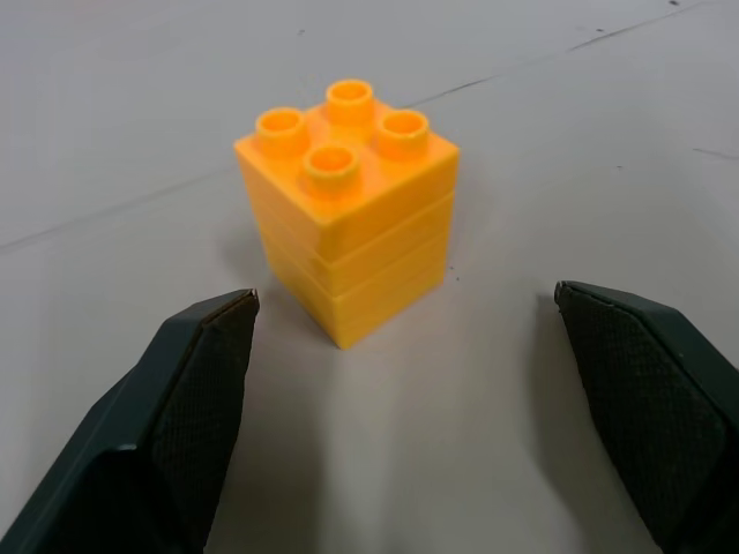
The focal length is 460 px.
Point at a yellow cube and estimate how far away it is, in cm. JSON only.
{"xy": [348, 238], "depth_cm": 8.2}
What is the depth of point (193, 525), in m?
0.06
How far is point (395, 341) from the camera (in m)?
0.10
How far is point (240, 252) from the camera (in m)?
0.12
